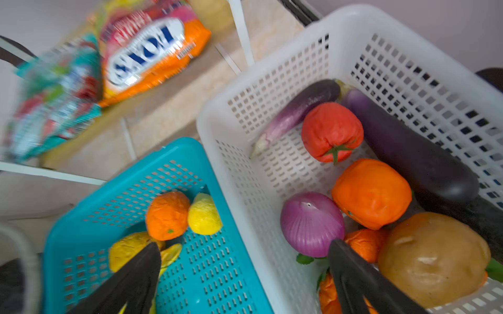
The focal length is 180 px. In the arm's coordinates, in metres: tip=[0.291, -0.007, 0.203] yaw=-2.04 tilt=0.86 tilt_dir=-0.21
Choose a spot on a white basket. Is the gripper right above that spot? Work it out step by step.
White basket: at (285, 62)
Where the gripper would land: (272, 232)
Offset right in the picture ≈ 0.035 m
Offset up in the picture ≈ 0.212 m
Picture right, in the arm's axes = (cos(yaw), sin(yaw)) = (cos(-2.04), sin(-2.04)) = (-0.452, -0.892)
Picture up, in the arm's axes = (-sin(yaw), cos(yaw)) = (0.892, -0.452)
Move = offset right × picture right + offset up × picture up = 0.035 × (-0.452, -0.892) + 0.212 × (0.892, -0.452) = (0.173, -0.127) m
Goal = tip + move = (0.291, -0.007) + (0.173, -0.127) = (0.464, -0.134) m
Distance to move = √(0.173² + (-0.127)²) = 0.215 m
Lined up (within 0.02 m)? 0.215 ≥ 0.02, so no
